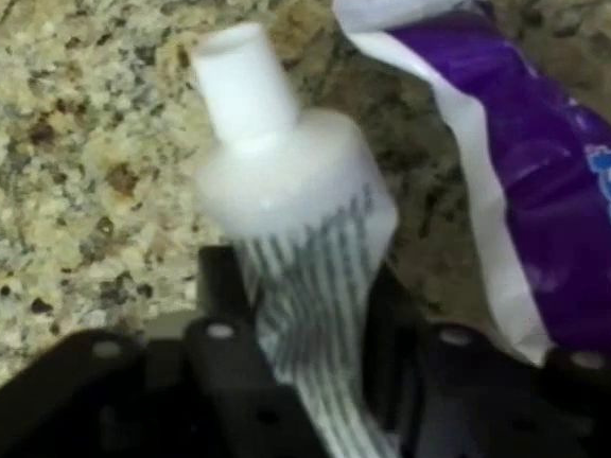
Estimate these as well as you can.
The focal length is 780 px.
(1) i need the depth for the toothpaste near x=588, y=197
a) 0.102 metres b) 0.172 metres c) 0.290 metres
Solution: b
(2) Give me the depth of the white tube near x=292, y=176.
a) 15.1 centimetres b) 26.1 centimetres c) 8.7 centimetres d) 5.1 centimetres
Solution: a
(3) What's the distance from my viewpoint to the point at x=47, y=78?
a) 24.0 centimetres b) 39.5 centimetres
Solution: a
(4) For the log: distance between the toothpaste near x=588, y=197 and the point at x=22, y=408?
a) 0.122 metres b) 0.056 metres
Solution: a
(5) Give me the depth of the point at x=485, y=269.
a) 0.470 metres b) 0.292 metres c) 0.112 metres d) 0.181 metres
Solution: d
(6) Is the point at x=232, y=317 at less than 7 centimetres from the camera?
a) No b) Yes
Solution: a
